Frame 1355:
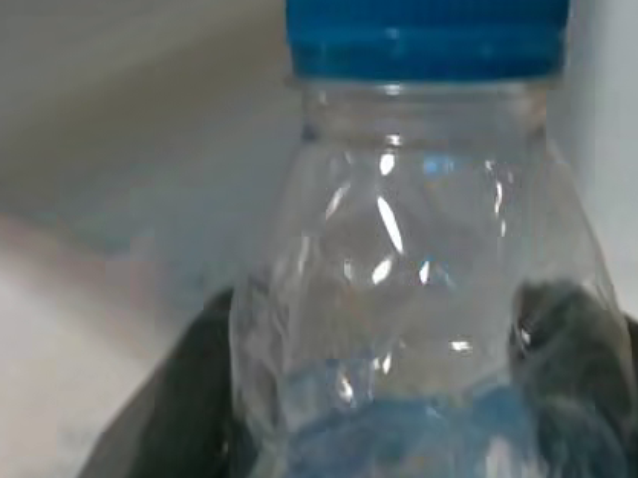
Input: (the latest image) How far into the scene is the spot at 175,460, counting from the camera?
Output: approx. 6 cm
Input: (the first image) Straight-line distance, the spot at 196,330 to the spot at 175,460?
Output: approx. 2 cm
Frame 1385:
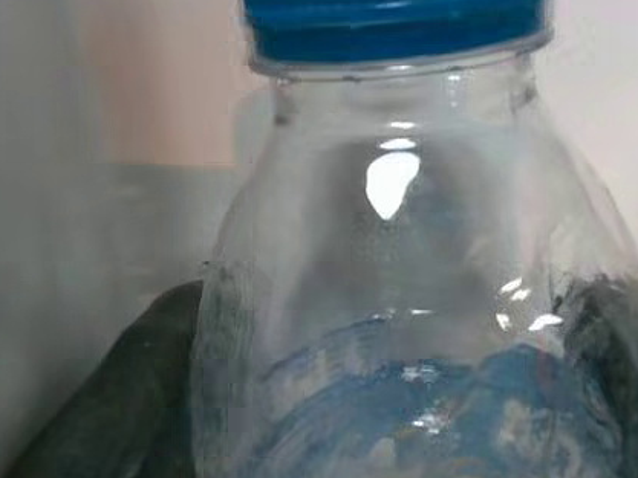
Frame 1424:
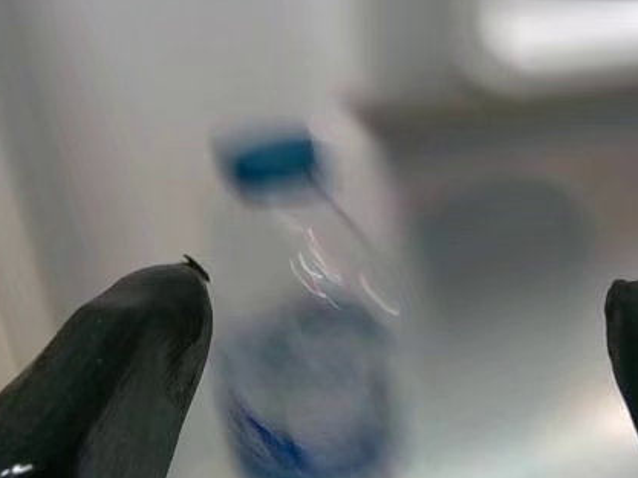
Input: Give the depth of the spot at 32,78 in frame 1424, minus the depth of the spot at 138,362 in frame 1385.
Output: 13 cm
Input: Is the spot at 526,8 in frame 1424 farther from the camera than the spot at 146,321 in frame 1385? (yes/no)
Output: yes
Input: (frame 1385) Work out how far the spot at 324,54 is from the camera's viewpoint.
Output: approx. 7 cm
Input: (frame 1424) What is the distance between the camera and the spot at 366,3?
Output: approx. 23 cm
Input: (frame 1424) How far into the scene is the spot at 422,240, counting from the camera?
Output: approx. 27 cm
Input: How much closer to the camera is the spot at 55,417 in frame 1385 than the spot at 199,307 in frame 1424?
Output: 3 cm
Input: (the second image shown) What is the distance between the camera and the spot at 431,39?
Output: approx. 6 cm
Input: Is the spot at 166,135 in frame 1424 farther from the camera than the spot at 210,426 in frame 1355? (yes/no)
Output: yes
